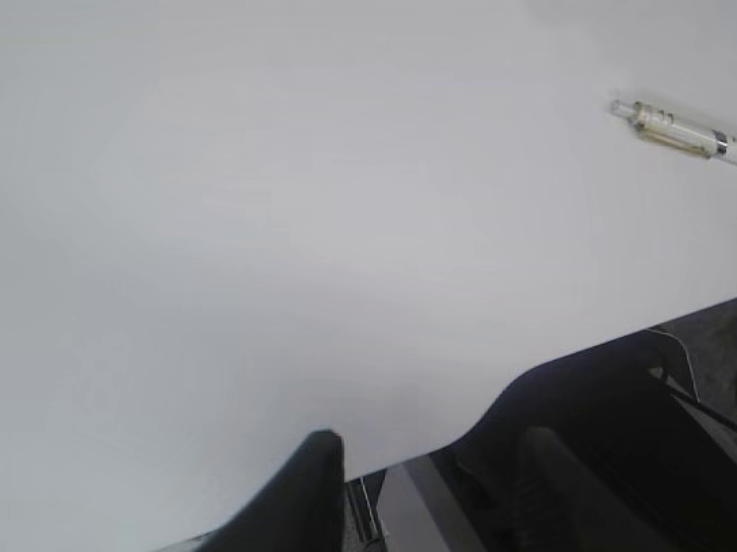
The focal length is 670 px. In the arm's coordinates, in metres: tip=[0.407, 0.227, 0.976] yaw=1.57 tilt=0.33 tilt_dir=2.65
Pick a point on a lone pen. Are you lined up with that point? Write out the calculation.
Lone pen: pixel (730, 148)
Spot straight below the gripper: (357, 337)
Offset right in the image: about 0.191 m
Offset up in the image: about 0.096 m
Image right, in the arm's axes = (cos(yaw), sin(yaw)) = (cos(1.57), sin(1.57)) = (0.001, 1.000)
Image up, in the arm's axes = (-sin(yaw), cos(yaw)) = (-1.000, 0.001)
Move = offset right * image right + offset up * image up = 0.191 * (0.001, 1.000) + 0.096 * (-1.000, 0.001) = (-0.096, 0.191) m
Target = tip + move = (0.407, 0.227) + (-0.096, 0.191) = (0.311, 0.418) m
Length of the move = sqrt((-0.096)^2 + 0.191^2) = 0.214 m
Lined up (within 0.02 m)? 0.214 >= 0.02, so no
